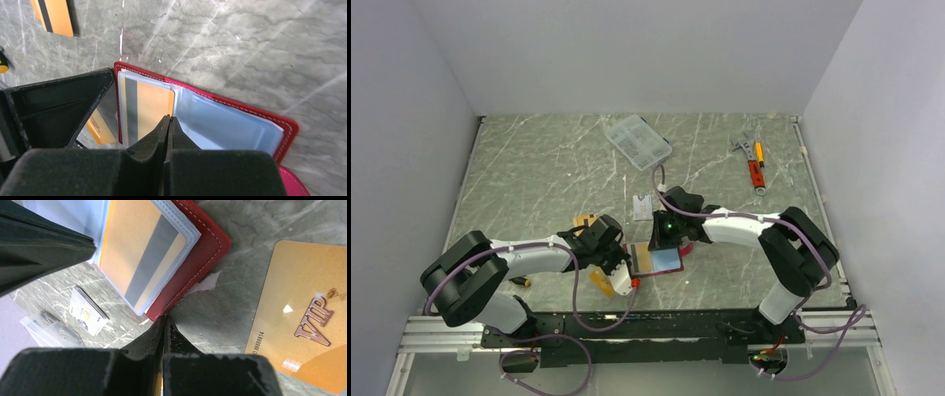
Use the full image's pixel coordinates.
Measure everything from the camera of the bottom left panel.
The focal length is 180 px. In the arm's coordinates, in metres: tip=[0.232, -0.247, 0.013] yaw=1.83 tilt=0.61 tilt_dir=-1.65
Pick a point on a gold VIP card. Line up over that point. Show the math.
Gold VIP card: at (304, 318)
Spot straight below the gripper: (168, 317)
Offset right in the picture: about 0.083 m
Offset up in the picture: about 0.045 m
Picture right, in the arm's axes = (cos(yaw), sin(yaw)) = (cos(1.83), sin(1.83)) = (-0.256, 0.967)
Picture up, in the arm's axes = (-sin(yaw), cos(yaw)) = (-0.967, -0.256)
Move = offset right * picture right + offset up * picture up = 0.083 * (-0.256, 0.967) + 0.045 * (-0.967, -0.256) = (-0.065, 0.069) m
Goal = tip + move = (0.232, -0.247) + (-0.065, 0.069) = (0.167, -0.178) m
Distance to move = sqrt((-0.065)^2 + 0.069^2) = 0.095 m
Lined up already (within 0.02 m)? 0.095 >= 0.02, so no
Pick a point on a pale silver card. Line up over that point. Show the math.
Pale silver card: at (87, 311)
Spot straight below the gripper: (168, 317)
Offset right in the picture: about -0.124 m
Offset up in the picture: about -0.053 m (measured parallel to the ground, though from here the point appears above the landing spot)
Picture right, in the arm's axes = (cos(yaw), sin(yaw)) = (cos(1.83), sin(1.83)) = (-0.256, 0.967)
Picture up, in the arm's axes = (-sin(yaw), cos(yaw)) = (-0.967, -0.256)
Move = offset right * picture right + offset up * picture up = -0.124 * (-0.256, 0.967) + (-0.053) * (-0.967, -0.256) = (0.083, -0.106) m
Goal = tip + move = (0.232, -0.247) + (0.083, -0.106) = (0.315, -0.353) m
Distance to move = sqrt(0.083^2 + (-0.106)^2) = 0.135 m
Lined up already (within 0.02 m)? 0.135 >= 0.02, so no
